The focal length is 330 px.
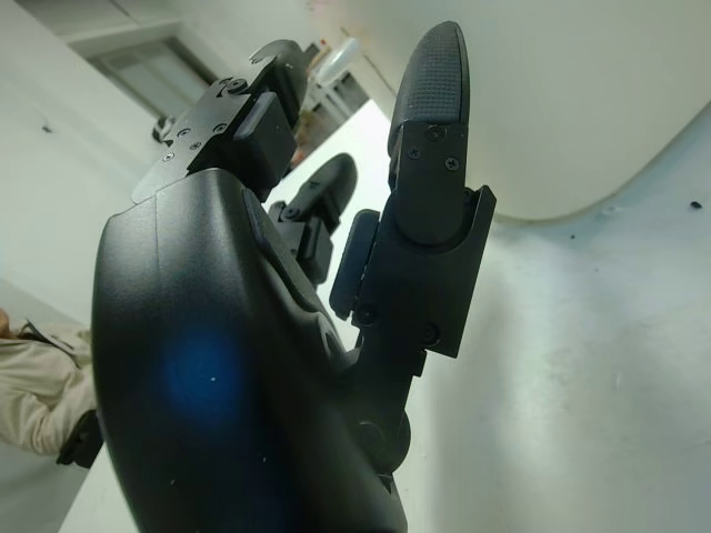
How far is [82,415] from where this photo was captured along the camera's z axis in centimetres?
79.7

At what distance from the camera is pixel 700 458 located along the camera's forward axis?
0.058 m
